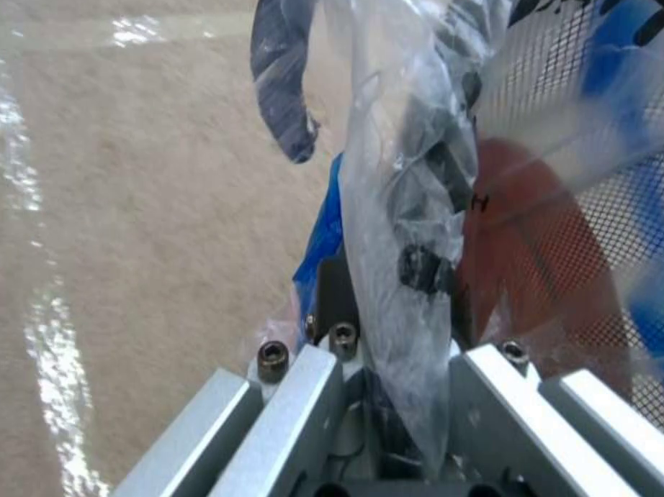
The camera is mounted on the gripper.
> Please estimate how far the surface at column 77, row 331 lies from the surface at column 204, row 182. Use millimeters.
Looks like 202 mm.
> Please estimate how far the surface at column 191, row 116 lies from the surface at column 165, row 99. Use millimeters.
Looks like 41 mm.
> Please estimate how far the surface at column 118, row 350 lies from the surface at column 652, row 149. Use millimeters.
Looks like 460 mm.
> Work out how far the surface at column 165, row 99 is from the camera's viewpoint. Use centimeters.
Roughly 51.2 cm from the viewpoint.
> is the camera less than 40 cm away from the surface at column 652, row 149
yes
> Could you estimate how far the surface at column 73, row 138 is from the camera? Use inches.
Close to 17.4 in.
